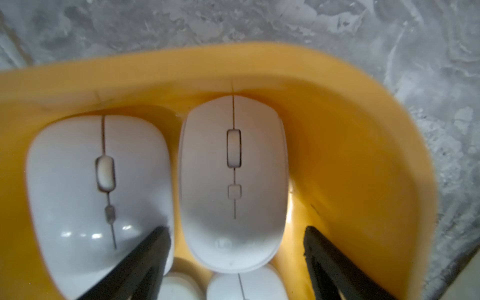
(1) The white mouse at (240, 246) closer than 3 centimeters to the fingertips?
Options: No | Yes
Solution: Yes
